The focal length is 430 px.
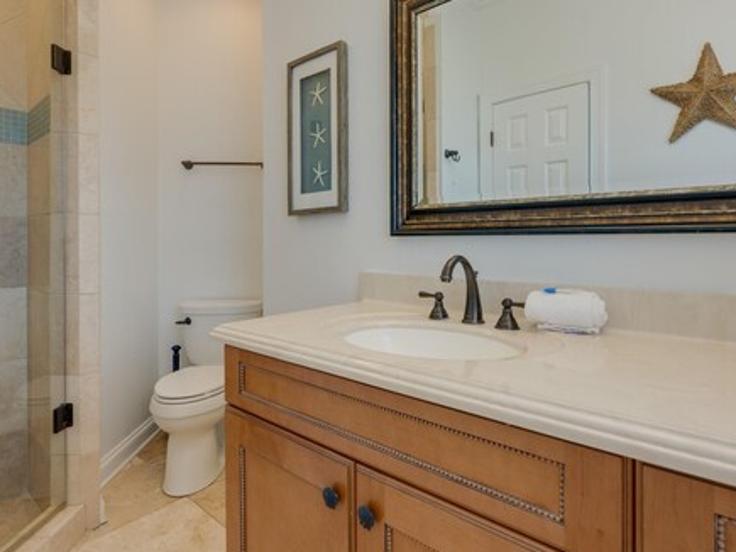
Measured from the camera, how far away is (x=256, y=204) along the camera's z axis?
8.68 feet

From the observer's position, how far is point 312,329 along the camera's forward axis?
103 cm

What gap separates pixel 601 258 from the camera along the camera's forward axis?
957 millimetres

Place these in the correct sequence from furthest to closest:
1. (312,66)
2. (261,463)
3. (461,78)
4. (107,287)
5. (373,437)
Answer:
(107,287) → (312,66) → (461,78) → (261,463) → (373,437)

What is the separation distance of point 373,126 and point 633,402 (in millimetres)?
1148

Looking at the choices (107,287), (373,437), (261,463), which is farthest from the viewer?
(107,287)

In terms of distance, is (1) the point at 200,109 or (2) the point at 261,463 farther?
(1) the point at 200,109

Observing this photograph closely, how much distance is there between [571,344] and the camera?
2.72 feet

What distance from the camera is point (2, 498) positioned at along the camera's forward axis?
1699 millimetres

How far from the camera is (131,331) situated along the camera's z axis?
91.2 inches

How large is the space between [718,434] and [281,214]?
5.21 ft

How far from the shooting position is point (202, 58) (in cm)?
256

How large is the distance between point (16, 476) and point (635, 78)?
7.79 feet

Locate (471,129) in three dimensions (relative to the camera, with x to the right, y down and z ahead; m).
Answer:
(0.29, -0.41, 1.17)

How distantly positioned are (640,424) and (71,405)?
1926 mm

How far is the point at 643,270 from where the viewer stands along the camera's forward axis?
0.90 m

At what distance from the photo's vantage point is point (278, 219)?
1.81 meters

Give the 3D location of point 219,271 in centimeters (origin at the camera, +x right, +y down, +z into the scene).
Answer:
(-88, -3, 266)

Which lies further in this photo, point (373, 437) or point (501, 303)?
point (501, 303)

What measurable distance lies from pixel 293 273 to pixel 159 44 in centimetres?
177

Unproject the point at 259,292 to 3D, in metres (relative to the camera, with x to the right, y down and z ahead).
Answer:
(-0.64, 0.09, 2.66)

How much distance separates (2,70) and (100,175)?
1.58ft

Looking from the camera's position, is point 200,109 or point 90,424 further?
point 200,109
